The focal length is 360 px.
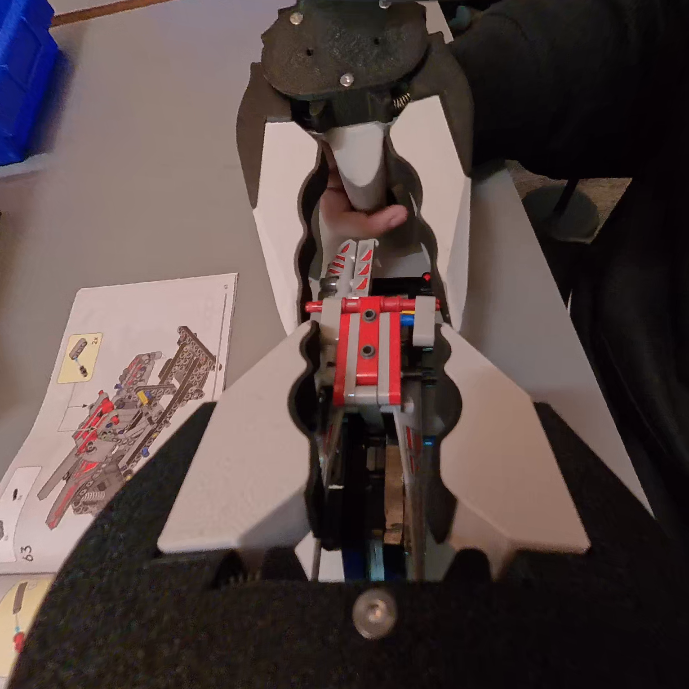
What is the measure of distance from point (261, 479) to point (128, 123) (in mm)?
437

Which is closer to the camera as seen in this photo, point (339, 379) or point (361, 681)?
point (361, 681)

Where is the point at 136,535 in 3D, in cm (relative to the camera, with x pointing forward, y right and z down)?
(6.5, -3.6, 3.4)

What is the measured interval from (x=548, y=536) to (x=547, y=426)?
0.030 metres

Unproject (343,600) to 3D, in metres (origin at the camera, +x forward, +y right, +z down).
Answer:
(0.050, 0.000, 0.036)

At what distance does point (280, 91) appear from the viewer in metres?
0.169

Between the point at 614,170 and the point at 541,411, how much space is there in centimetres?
31.0

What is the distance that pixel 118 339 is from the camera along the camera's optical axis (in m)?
0.277

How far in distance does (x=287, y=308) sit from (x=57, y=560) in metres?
0.198

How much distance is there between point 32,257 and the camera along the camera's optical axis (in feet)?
1.078

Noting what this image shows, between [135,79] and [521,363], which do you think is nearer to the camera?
[521,363]

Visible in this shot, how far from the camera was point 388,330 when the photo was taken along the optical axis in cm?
14.0

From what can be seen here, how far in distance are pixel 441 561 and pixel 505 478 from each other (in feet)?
0.457

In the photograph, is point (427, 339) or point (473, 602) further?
point (427, 339)

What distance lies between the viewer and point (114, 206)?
33.8 centimetres

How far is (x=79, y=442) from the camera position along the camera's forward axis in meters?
0.242

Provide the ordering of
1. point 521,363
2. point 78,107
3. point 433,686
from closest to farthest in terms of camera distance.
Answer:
point 433,686 < point 521,363 < point 78,107

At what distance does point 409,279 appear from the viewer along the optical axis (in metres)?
0.189

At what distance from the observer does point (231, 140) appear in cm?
35.0

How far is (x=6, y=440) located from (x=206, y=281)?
0.544 ft

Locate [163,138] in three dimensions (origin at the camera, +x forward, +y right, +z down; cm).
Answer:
(36.7, -16.5, -19.0)

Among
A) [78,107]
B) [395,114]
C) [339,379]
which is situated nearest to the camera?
[339,379]

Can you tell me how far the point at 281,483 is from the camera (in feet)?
0.239
